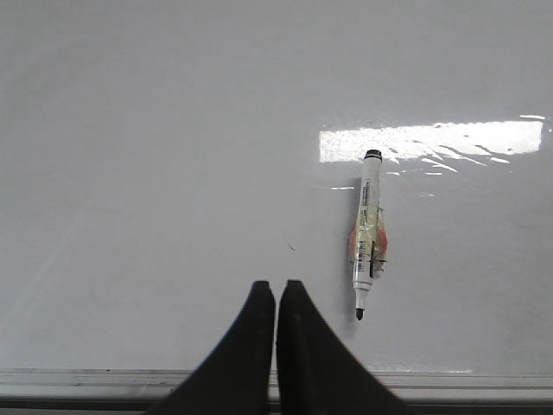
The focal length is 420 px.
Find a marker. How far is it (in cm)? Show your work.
Location: (367, 212)
Endpoints: (361, 319), (371, 149)
Size in the image = √((371 - 361)² + (319 - 149)²) = 170 px
Real size ≈ 13.8 cm
Distance from the camera = focal length × real size / size in the image = 420 × 13.8 / 170 = 34.1 cm
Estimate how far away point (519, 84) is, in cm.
42.3
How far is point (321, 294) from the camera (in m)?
0.332
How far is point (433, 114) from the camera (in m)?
0.408
